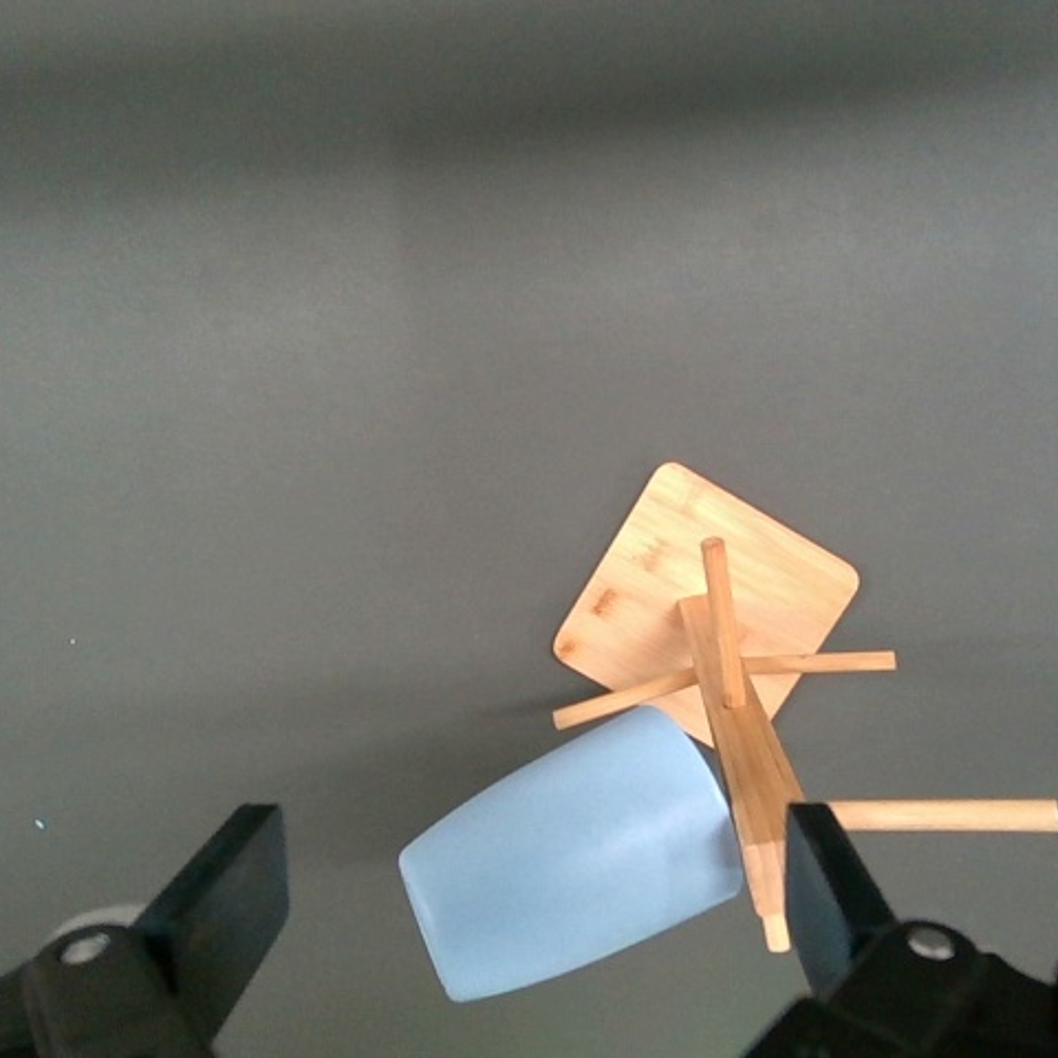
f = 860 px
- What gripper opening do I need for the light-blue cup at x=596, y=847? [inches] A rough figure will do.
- ~3 in
